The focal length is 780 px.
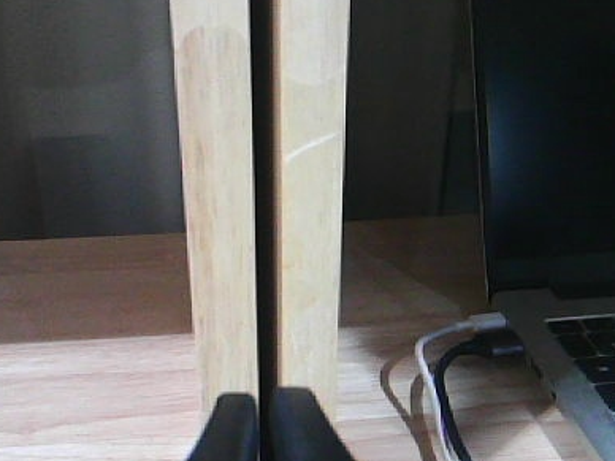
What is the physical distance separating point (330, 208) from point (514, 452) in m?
0.213

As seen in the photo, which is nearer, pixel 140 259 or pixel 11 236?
pixel 140 259

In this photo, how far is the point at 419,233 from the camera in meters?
0.528

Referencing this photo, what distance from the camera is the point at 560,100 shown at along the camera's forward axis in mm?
435

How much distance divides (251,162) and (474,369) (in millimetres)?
255

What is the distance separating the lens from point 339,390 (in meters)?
0.381

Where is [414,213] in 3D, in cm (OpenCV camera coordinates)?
(8.7, -1.4, 64.7)

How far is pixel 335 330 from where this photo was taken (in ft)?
0.626

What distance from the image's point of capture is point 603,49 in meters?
0.436

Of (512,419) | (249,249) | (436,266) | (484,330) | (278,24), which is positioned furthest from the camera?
(436,266)

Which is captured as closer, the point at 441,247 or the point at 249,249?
the point at 249,249

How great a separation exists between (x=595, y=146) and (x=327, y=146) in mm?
309

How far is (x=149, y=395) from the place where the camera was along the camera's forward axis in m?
0.370

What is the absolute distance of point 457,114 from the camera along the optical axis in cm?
61.2

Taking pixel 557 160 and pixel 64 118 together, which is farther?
pixel 64 118

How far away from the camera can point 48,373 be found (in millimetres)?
384

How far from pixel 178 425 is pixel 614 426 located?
18.9 centimetres

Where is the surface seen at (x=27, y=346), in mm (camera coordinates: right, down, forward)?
(-147, 61, 405)

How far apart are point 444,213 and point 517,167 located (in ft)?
0.713

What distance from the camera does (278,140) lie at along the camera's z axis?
16.8cm

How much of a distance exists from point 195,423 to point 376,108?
32.3 cm

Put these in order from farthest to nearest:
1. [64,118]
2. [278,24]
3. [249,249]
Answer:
[64,118] > [249,249] > [278,24]

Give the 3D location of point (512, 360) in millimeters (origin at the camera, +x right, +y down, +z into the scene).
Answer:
(104, 66, 403)
